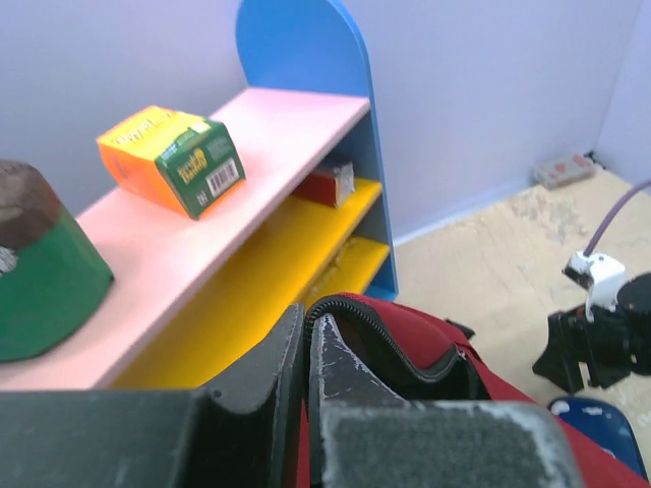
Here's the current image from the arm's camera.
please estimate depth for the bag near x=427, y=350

It's 20.7 cm away.

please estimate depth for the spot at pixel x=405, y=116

It's 70.4 cm away.

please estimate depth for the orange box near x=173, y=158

It's 33.5 cm away.

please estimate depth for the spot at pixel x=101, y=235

It's 38.8 cm away.

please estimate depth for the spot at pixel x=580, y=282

It's 47.0 cm away.

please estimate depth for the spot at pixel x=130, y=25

It's 48.6 cm away.

